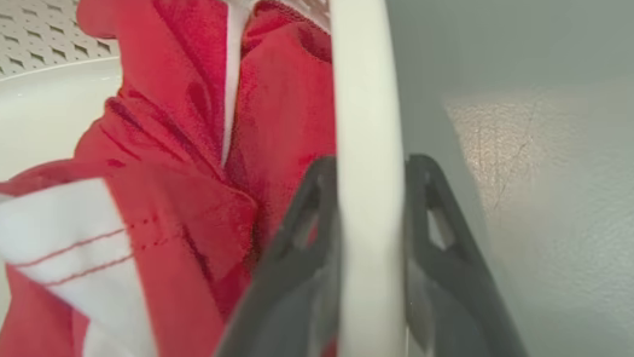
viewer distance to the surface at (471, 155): 0.245 m
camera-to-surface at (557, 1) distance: 0.242 m
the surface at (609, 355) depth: 0.216 m
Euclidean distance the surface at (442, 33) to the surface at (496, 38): 0.024 m
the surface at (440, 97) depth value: 0.253 m
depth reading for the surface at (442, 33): 0.256 m
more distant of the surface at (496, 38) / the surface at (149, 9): the surface at (496, 38)
